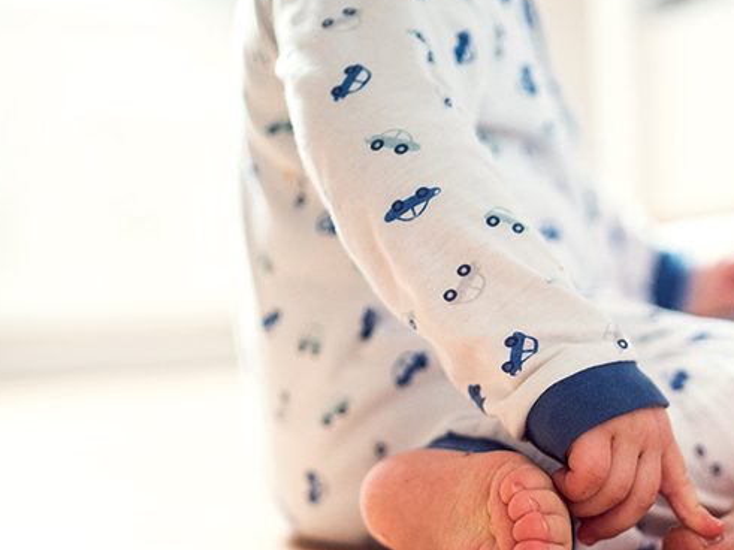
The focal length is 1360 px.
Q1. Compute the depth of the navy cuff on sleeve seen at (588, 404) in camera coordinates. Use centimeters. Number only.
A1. 53.4

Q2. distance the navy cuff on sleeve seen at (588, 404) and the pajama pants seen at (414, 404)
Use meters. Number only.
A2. 0.155

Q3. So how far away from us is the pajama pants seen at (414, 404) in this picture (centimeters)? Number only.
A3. 66.7

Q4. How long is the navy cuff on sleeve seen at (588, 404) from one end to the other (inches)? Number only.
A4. 2.1

